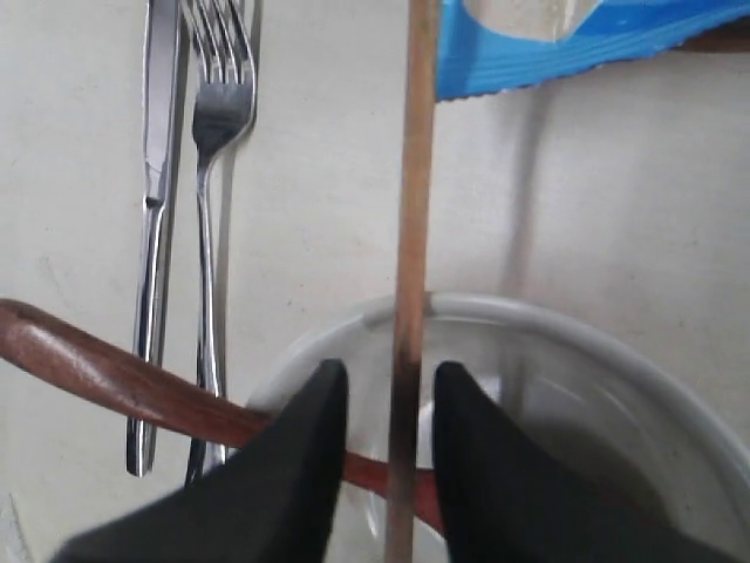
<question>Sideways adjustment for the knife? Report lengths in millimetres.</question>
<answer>left: 76 millimetres</answer>
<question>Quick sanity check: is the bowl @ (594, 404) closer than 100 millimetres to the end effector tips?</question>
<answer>yes</answer>
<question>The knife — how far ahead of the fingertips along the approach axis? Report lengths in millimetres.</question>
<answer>127 millimetres</answer>
